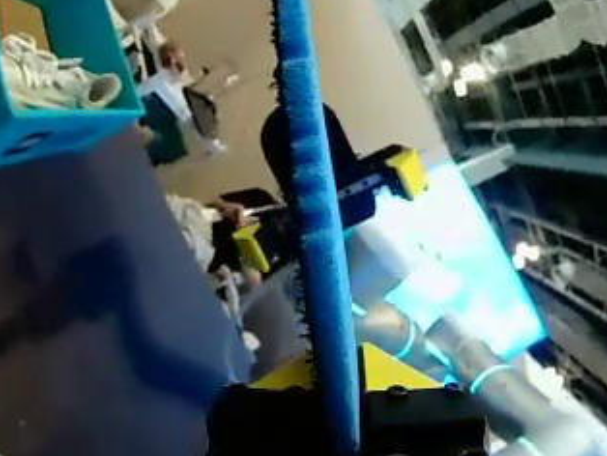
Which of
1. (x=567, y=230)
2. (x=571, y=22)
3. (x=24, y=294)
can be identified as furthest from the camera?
(x=567, y=230)

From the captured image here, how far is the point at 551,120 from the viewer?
513.8 cm

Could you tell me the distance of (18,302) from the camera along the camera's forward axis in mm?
376

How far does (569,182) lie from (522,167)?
3.247 ft

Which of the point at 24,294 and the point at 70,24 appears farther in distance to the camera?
the point at 70,24

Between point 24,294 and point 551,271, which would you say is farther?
point 551,271

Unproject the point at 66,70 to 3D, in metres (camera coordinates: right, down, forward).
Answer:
(-0.335, -0.206, 0.469)

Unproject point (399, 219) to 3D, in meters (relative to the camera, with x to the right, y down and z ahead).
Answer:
(0.476, -0.040, 2.007)

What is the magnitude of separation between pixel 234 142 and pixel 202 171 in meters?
0.26

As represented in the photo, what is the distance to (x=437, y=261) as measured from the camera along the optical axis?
1900 millimetres

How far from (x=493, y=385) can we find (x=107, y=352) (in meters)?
0.54

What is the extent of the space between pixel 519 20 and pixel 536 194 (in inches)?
117.44

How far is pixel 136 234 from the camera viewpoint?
29.25 inches

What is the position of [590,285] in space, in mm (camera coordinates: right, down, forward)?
(4538, 1032, 5352)

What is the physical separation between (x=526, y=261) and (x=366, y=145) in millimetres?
5857

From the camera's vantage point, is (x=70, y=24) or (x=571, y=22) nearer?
(x=70, y=24)

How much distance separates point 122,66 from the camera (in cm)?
60.3

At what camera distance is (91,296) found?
52.8 centimetres

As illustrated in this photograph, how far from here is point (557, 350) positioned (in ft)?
21.40

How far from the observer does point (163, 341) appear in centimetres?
68.0

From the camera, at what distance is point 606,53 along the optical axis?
357.1 cm

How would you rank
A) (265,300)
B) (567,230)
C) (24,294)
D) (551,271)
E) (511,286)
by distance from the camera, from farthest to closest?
(551,271)
(567,230)
(265,300)
(511,286)
(24,294)

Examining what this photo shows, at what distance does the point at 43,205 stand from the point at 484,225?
1.88m
